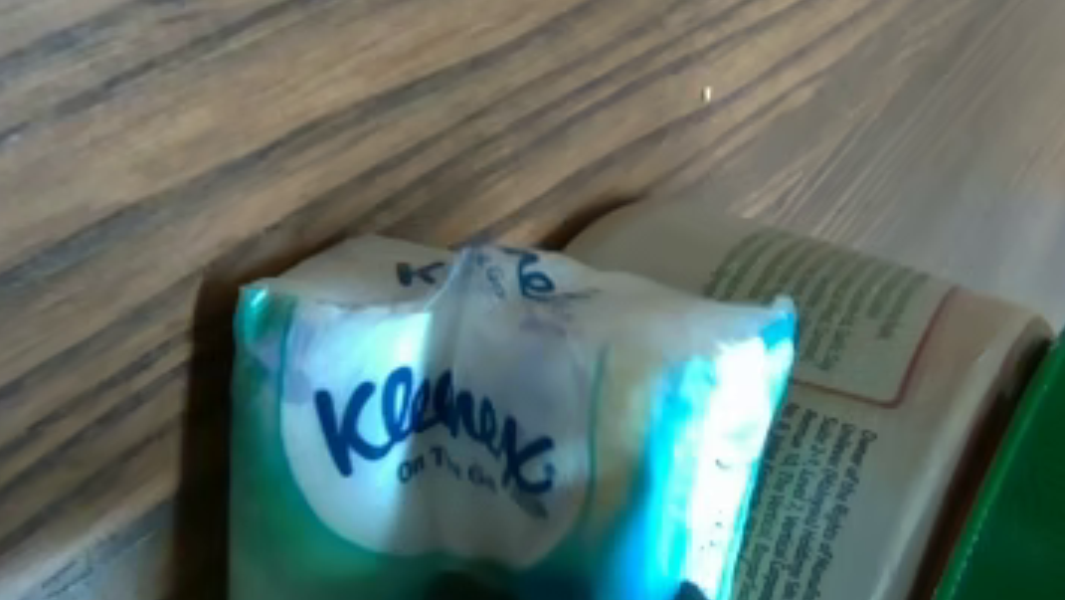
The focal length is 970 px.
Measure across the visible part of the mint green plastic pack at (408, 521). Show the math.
True span ≈ 4.7 cm
Opposite edges: (230, 513), (734, 538)
Span in pixels = √((734 − 230)² + (538 − 513)²) = 505 px
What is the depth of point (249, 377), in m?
0.086
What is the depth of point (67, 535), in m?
0.088
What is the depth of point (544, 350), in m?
0.080
